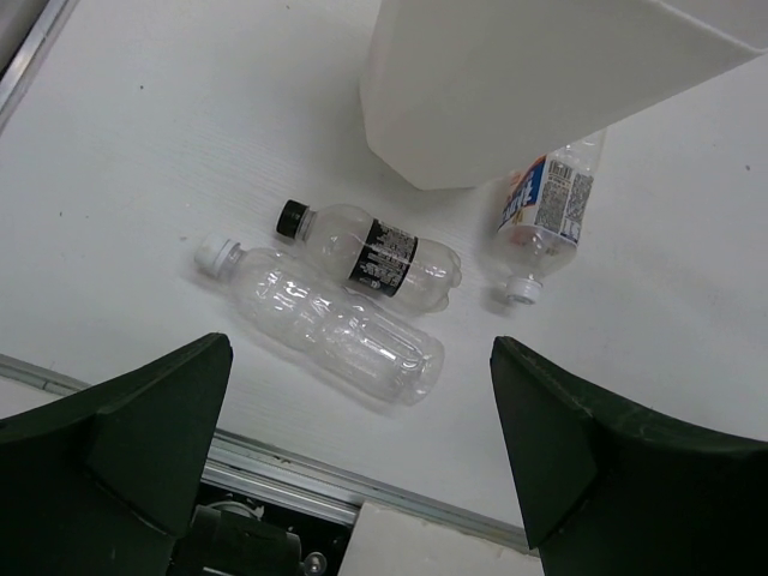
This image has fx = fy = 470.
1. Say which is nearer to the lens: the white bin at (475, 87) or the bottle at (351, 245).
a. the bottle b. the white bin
b. the white bin
